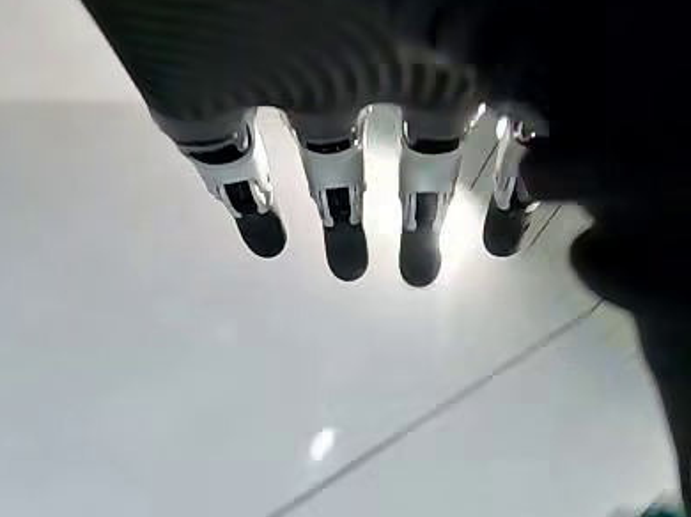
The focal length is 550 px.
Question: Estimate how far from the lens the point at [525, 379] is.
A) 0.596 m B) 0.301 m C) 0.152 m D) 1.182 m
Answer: D) 1.182 m

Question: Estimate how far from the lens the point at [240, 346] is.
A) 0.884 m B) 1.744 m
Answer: A) 0.884 m

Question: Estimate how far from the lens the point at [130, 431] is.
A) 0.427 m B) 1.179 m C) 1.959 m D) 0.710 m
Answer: D) 0.710 m

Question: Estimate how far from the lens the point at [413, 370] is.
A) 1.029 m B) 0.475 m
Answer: A) 1.029 m

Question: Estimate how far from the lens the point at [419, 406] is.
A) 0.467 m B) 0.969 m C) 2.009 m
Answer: B) 0.969 m

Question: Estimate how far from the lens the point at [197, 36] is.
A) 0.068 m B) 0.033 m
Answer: A) 0.068 m

